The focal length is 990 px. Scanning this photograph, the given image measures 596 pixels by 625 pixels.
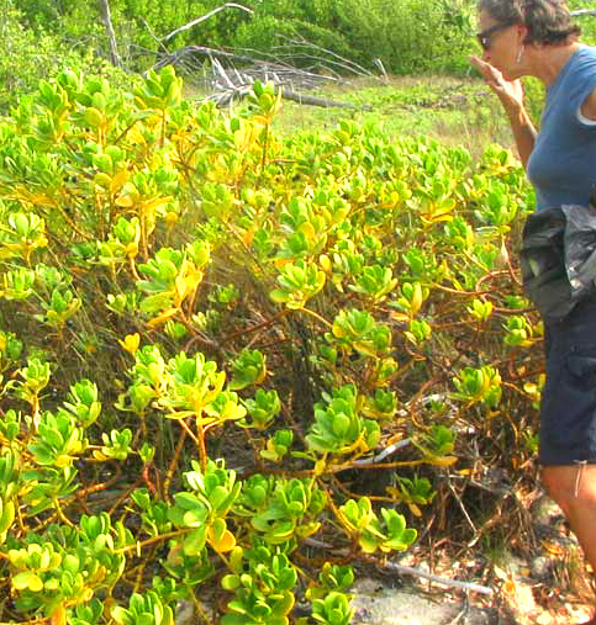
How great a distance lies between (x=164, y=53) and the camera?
1691cm

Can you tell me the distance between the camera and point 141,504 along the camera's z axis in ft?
7.82

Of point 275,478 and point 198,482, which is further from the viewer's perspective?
point 275,478

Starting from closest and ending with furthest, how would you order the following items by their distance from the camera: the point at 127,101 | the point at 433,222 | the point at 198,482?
the point at 198,482 < the point at 433,222 < the point at 127,101

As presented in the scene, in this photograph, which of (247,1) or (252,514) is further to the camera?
(247,1)

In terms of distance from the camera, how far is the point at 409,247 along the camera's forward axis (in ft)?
10.8

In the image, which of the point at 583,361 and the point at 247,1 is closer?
the point at 583,361

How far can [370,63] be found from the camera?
17.0m

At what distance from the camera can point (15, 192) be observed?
3.02m

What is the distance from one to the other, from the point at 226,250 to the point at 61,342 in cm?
58

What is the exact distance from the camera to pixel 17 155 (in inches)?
119

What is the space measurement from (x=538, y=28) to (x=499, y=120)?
228 inches

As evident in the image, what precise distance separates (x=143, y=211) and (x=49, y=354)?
0.66 m

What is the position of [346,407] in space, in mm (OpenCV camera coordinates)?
(114, 225, 2325)

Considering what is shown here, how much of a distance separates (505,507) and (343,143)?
4.82 ft

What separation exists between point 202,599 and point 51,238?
1.24 meters

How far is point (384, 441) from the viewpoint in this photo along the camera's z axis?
2811 mm

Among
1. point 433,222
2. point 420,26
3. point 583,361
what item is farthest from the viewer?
point 420,26

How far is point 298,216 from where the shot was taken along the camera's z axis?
2.62 m

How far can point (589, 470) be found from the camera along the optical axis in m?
2.51

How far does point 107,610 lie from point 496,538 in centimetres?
130

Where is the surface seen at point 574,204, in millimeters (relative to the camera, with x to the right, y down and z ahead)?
(718, -282, 2556)

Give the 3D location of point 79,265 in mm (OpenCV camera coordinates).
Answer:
(-648, -139, 2947)
